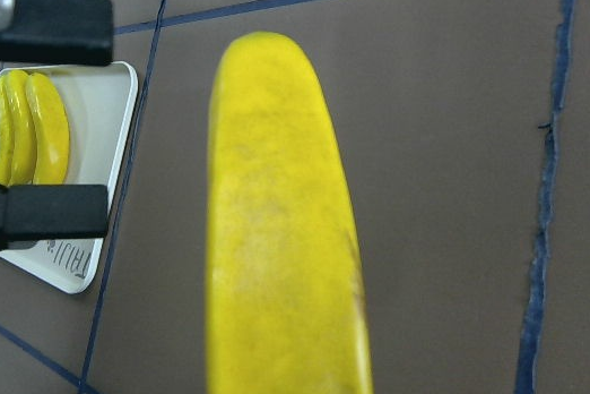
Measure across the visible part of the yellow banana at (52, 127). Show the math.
Real span ≈ 4.0 cm
Edge pixels: (35, 129), (68, 126)
Span in pixels = √((68 − 35)² + (129 − 126)²) = 33 px
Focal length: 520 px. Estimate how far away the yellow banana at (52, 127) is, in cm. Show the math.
Distance = focal length × real span / span in pixels = 520 × 4.0 / 33 = 63.0 cm
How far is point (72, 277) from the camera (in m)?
0.59
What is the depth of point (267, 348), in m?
0.10
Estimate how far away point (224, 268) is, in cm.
11.1
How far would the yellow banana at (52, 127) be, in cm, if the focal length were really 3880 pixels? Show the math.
Distance = focal length × real span / span in pixels = 3880 × 4.0 / 33 = 470.3 cm
